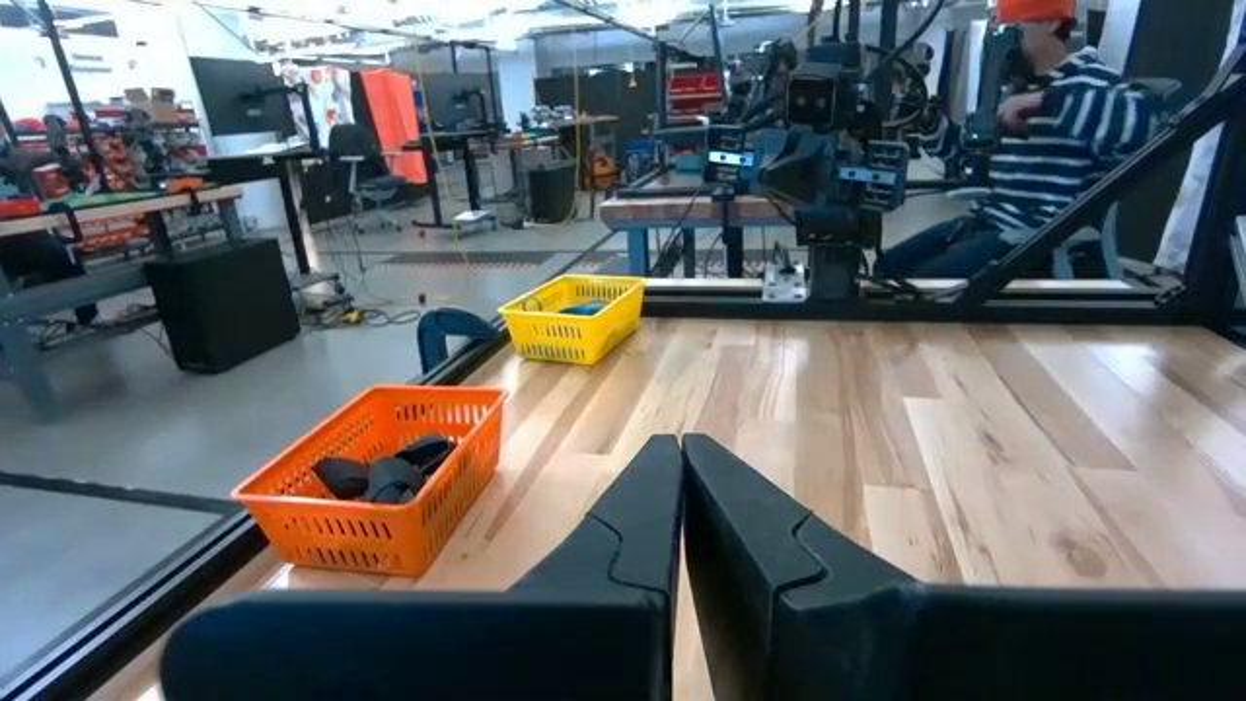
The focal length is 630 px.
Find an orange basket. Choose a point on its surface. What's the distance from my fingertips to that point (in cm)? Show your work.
Where the fingertips would meet: at (685, 466), depth ≈ 11.0 cm
Orange basket: at (335, 534), depth ≈ 34.4 cm
Ahead = object depth − fingertip depth = 34.4 − 11.0 = 23.4 cm
Right of the fingertips ≈ -17.0 cm
Down from the fingertips ≈ 7.9 cm
Distance = √(ahead² + right² + down²) = √(23.4² + (-17.0)² + 7.9²) = 30.0 cm
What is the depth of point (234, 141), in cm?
408.1
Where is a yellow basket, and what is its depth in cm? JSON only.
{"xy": [555, 337], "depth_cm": 64.0}
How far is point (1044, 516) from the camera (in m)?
0.373
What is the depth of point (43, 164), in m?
3.138
